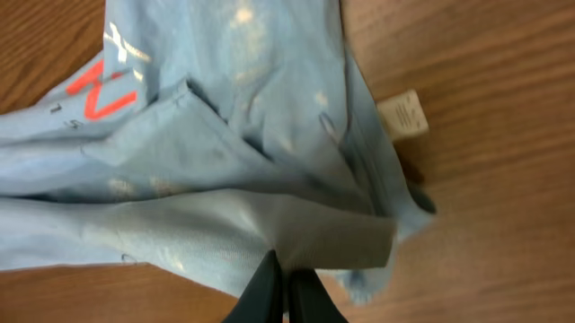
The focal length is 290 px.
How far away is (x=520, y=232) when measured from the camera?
0.189m

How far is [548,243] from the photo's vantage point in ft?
0.612

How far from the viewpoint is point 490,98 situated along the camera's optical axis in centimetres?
17.0

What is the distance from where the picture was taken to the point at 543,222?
0.602 ft

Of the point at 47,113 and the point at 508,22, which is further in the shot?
the point at 47,113

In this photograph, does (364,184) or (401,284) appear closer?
(364,184)

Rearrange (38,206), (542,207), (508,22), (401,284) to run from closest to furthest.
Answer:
(508,22) → (542,207) → (401,284) → (38,206)

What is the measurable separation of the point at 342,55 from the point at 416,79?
0.155 feet

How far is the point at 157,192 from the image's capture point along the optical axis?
241 millimetres

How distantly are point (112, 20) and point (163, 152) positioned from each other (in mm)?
92

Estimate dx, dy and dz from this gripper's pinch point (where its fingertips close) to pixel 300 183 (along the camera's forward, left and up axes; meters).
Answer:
(0.109, -0.011, 0.019)

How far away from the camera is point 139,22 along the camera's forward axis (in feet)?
0.582

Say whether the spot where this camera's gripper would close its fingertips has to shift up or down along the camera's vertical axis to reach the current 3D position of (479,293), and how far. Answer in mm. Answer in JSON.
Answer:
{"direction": "down", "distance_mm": 62}

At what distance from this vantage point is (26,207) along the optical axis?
0.877 feet

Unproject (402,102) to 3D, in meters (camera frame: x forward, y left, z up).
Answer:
(0.183, -0.074, 0.036)

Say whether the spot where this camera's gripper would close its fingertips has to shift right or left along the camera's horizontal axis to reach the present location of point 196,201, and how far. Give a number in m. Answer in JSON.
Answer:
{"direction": "left", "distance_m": 0.068}

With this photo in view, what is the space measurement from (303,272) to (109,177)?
9.03 inches

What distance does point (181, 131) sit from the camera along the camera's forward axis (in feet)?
0.693

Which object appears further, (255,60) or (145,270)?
(145,270)

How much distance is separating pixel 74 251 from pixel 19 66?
17.4 centimetres

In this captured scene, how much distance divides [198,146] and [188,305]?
0.179 metres

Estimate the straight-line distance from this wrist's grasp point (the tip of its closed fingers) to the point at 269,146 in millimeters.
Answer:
116

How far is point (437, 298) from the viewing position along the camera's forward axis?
0.219m

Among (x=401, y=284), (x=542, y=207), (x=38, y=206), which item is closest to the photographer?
(x=542, y=207)

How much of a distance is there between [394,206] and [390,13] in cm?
11.8

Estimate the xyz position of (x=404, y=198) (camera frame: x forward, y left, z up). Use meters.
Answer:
(0.186, -0.077, -0.025)

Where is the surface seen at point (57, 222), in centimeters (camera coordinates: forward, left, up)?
(26.1, 20.6, -5.7)
